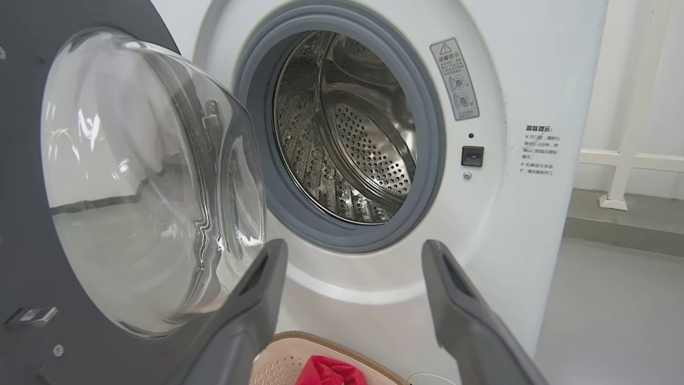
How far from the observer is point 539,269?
0.347 metres

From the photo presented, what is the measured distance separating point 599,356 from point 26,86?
2.905 ft

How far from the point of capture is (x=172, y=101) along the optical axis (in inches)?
10.97

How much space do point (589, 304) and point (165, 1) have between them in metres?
1.016

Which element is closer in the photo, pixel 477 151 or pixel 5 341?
pixel 5 341

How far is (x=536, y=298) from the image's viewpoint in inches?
14.16

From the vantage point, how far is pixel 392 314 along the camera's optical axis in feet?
1.558

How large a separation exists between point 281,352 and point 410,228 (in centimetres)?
31.4

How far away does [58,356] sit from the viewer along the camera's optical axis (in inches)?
6.89

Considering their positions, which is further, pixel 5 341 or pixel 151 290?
pixel 151 290

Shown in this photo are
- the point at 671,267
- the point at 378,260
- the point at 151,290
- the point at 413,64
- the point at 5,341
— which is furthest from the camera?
the point at 671,267

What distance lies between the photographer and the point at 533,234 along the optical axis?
1.106 feet

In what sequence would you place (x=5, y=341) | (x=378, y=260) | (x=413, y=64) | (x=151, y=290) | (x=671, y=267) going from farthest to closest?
(x=671, y=267) > (x=378, y=260) > (x=413, y=64) > (x=151, y=290) > (x=5, y=341)

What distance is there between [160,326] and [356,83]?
0.603 metres

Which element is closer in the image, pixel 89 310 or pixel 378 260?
pixel 89 310

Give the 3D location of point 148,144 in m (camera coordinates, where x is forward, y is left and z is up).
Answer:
(0.255, 0.147, 0.036)

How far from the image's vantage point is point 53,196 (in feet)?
0.607

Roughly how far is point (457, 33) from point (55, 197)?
335 mm

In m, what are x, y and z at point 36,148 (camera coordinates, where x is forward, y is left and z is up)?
(0.180, 0.166, 0.024)

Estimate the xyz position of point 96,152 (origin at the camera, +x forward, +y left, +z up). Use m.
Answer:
(0.213, 0.156, 0.025)

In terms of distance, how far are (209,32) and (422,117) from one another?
0.317m

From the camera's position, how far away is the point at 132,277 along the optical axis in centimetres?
23.4

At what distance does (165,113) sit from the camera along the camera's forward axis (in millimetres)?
271
